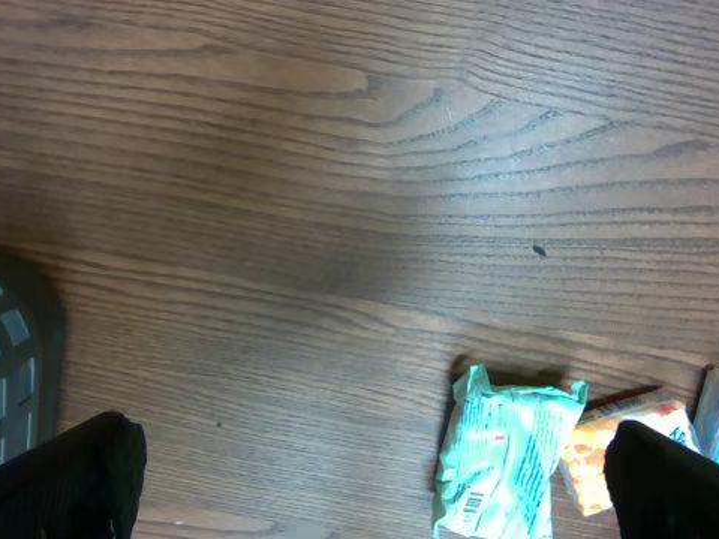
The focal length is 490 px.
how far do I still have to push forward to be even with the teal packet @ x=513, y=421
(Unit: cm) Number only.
13.4

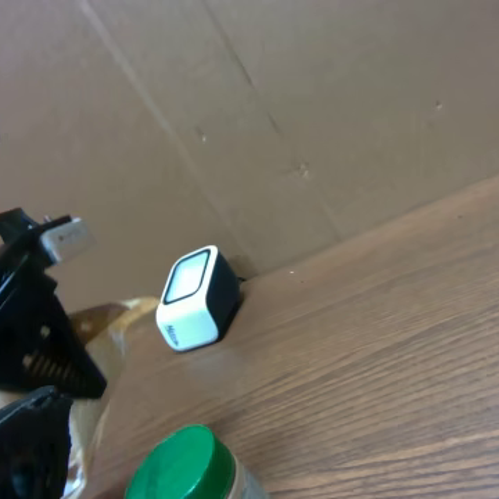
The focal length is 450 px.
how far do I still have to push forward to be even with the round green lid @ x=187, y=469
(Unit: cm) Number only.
11.8

